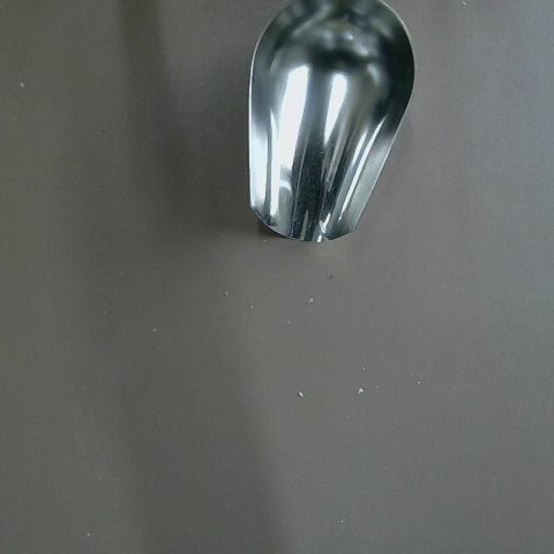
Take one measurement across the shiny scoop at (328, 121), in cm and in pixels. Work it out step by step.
True size ≈ 9.3 cm
Endpoints: (248, 121), (402, 121)
Apparent size = 402 - 248 = 154 px
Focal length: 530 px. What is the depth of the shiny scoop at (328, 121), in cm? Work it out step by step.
Distance = focal length * true size / apparent size = 530 * 9.3 / 154 = 32.0 cm
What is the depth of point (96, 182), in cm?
35.9
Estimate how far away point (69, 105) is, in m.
0.361
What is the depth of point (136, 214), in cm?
35.8
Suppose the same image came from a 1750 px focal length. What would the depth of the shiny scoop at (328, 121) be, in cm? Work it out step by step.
Distance = focal length * true size / apparent size = 1750 * 9.3 / 154 = 105.7 cm
